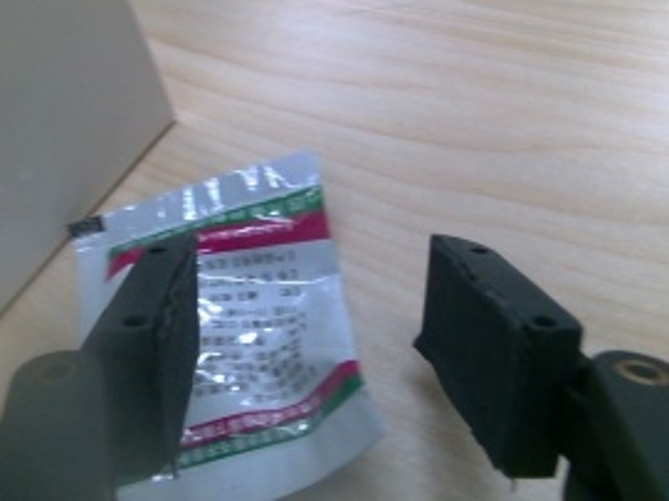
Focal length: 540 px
Is the separation between the sachet at [262, 319] and the camera under 30 cm? Return JSON.
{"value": true}

I want to know how far the surface at [359, 225] is from the camera. In cm, please. Round it. Return JSON.
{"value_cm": 15}

In the actual world, the sachet at [262, 319] is how far from the surface at [425, 388], in cm? Round it. Return JSON.
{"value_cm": 4}

I need to know which of the surface at [667, 302] and the surface at [102, 203] is farther from the camera. Return JSON.
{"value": "surface at [102, 203]"}

i need the depth for the surface at [25, 33]
In cm, please. Round it. Return JSON.
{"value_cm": 11}

How far into the scene is the surface at [425, 388], counting from the camera, in cm? Round it. Return JSON.
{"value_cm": 12}

Is the surface at [85, 139] in excess of 6 cm from the lens? Return JSON.
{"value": true}

In this picture, how far from the camera is the surface at [618, 230], in cm? Round it. Return JSON.
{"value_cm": 14}

